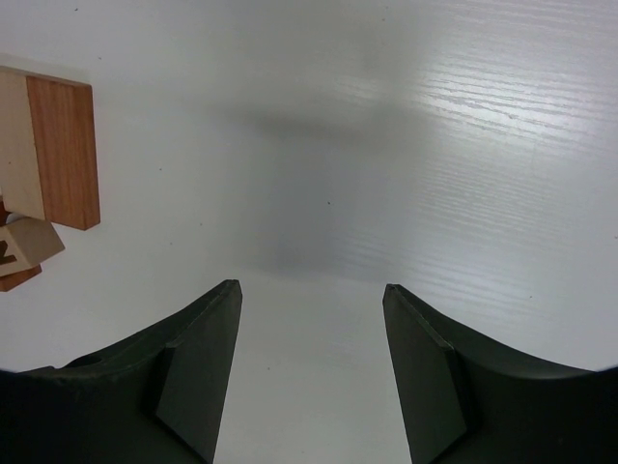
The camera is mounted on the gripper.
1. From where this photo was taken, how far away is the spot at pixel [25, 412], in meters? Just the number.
0.043
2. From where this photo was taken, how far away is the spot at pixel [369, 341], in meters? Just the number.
0.252
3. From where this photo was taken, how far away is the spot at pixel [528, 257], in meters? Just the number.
0.210
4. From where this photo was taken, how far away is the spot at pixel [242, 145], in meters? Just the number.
0.216
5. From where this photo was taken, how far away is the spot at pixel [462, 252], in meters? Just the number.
0.216
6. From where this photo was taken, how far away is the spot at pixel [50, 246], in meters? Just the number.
0.259
